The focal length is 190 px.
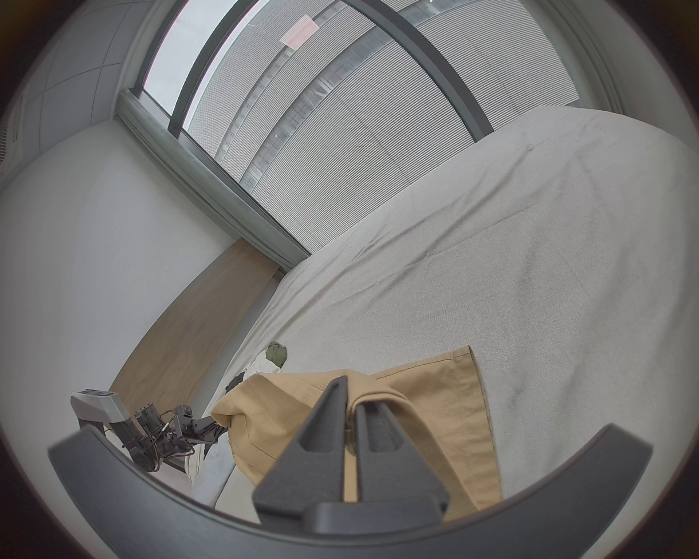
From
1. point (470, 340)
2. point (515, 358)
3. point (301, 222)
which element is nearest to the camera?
point (515, 358)

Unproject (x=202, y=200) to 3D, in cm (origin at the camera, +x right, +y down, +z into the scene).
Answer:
(-108.4, -59.3, 111.8)

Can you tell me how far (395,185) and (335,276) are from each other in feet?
2.324

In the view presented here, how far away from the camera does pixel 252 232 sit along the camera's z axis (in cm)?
125.0

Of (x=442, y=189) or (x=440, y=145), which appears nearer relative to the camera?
(x=442, y=189)

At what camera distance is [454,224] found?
378 millimetres

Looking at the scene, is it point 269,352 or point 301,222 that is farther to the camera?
point 301,222

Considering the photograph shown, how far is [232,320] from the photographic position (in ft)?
3.415

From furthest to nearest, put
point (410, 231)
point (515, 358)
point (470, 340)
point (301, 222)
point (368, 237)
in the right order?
1. point (301, 222)
2. point (368, 237)
3. point (410, 231)
4. point (470, 340)
5. point (515, 358)

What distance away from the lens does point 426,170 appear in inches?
35.62

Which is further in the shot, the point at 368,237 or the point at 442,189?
the point at 368,237

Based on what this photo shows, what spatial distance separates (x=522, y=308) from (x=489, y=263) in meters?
0.099

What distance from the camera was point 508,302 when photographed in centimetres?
19.4

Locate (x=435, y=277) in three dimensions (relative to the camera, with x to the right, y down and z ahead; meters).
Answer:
(0.157, -0.006, 0.326)

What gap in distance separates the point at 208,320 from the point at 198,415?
528 mm

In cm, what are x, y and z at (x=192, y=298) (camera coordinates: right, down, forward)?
(-92.7, 10.8, 91.6)

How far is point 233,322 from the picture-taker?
1042 millimetres

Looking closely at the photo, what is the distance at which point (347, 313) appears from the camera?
45.5 centimetres

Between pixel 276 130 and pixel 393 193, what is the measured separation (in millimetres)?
821

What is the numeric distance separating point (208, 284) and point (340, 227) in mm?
937

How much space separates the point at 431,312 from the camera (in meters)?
0.282

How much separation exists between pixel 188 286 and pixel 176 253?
0.866ft

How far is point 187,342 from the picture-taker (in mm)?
800
